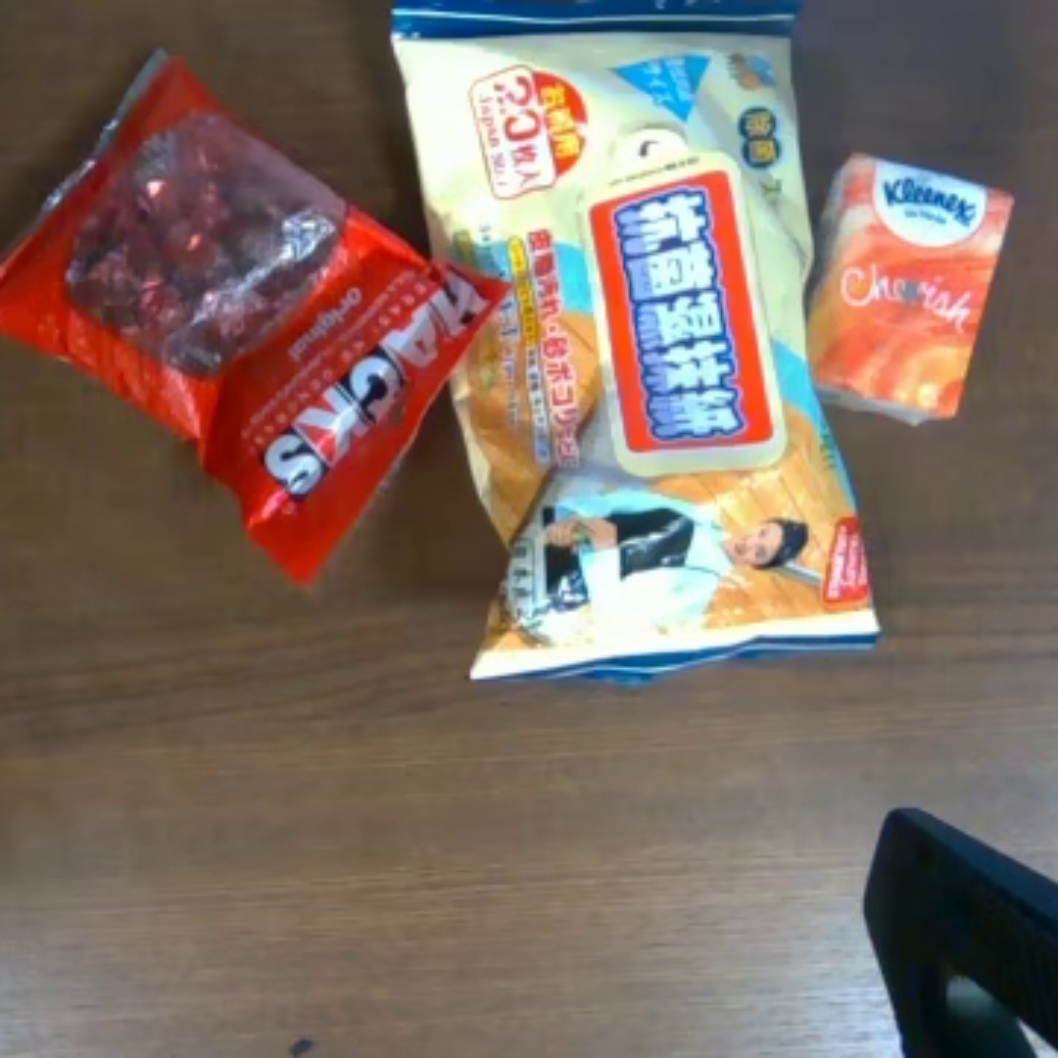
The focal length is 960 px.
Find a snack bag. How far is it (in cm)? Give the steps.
Pixel: (603, 116)
Edge pixels: (474, 345), (801, 304)
Span in pixels = √((801 - 474)² + (345 - 304)²) = 330 px
Physical span ≈ 10.1 cm
Depth = focal length × physical span / span in pixels = 960 × 10.1 / 330 = 29.4 cm
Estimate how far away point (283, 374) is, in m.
0.304
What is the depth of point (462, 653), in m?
0.333
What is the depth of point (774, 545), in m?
0.285
